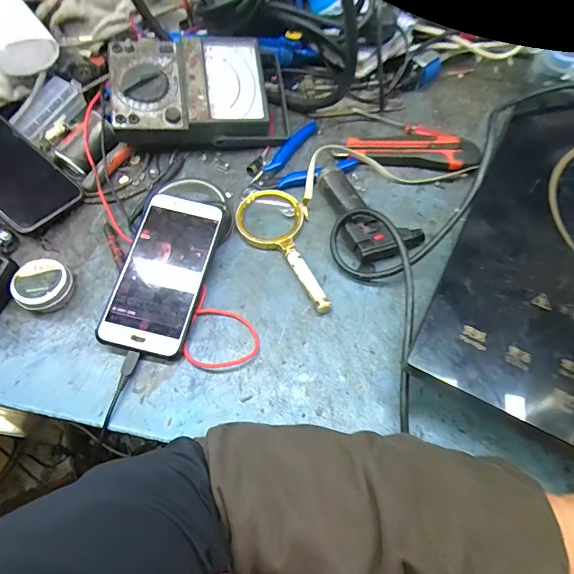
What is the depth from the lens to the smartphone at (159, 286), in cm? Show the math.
Opposite edges: (186, 198), (135, 351)
Actual size parallel to the image plane ≈ 15.1 cm
Size in pixels = √((186 - 135)² + (351 - 198)²) = 161 px
Focal length ≈ 410 px
Distance = focal length × actual size / size in pixels = 410 × 15.1 / 161 = 38.5 cm
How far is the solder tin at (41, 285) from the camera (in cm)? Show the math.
Opposite edges: (9, 286), (74, 286)
Actual size parallel to the image plane ≈ 6.1 cm
Size in pixels = 74 - 9 = 65 px
Distance = focal length × actual size / size in pixels = 410 × 6.1 / 65 = 38.5 cm
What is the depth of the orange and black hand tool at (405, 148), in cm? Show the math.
Opposite edges: (345, 140), (481, 152)
Actual size parallel to the image plane ≈ 15.5 cm
Size in pixels = √((481 - 345)² + (152 - 140)²) = 137 px
Distance = focal length × actual size / size in pixels = 410 × 15.5 / 137 = 46.4 cm
